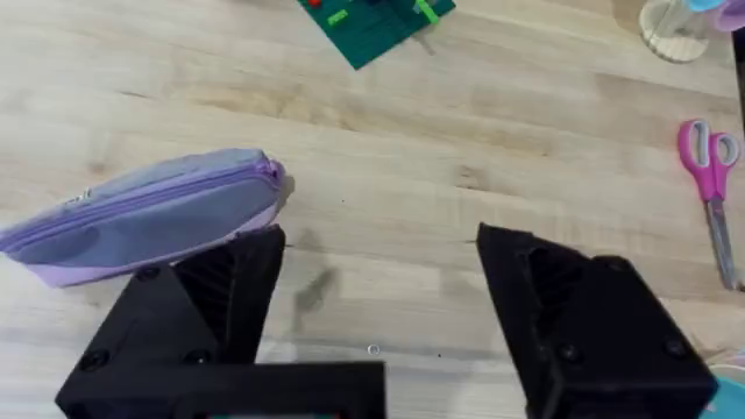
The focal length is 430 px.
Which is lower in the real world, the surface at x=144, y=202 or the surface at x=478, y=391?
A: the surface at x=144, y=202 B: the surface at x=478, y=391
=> B
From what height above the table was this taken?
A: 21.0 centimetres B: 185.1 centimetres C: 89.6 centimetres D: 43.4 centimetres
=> D
